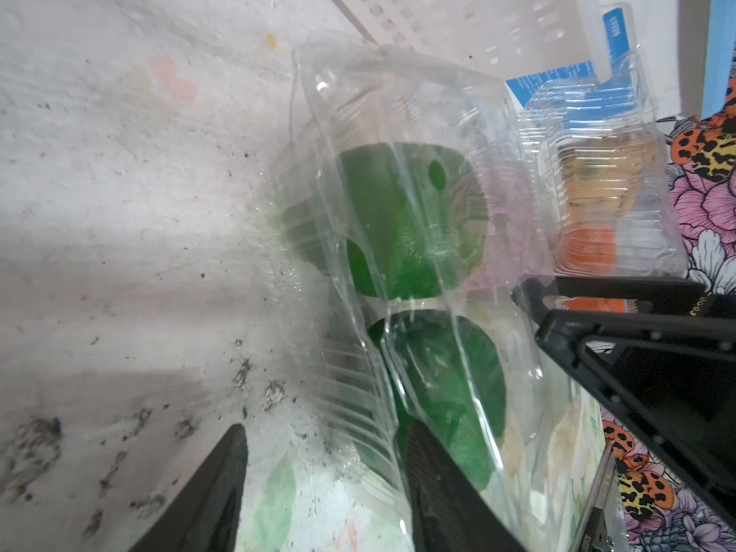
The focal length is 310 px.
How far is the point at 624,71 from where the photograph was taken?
1.184 feet

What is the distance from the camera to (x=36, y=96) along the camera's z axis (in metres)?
0.07

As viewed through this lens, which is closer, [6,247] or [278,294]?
[6,247]

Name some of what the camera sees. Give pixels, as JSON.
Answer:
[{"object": "blurred orange fruit", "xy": [586, 249]}]

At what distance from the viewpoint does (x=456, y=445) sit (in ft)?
0.38

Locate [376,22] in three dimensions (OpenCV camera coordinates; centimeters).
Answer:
(0.4, -14.6, 18.8)

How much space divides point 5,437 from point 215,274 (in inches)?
2.53

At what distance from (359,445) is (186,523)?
94 millimetres

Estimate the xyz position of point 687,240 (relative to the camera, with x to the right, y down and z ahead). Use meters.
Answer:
(0.528, -0.057, 0.589)

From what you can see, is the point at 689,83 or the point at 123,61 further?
the point at 689,83

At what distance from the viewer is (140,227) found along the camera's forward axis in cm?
9.0

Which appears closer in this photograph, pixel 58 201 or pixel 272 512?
pixel 58 201

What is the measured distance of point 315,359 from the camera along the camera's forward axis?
137 mm

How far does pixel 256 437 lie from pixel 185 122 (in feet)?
0.37

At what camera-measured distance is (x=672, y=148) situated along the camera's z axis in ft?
1.96

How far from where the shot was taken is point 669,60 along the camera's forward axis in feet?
1.15

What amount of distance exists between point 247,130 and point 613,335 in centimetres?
16.7

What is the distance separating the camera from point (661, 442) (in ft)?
0.43
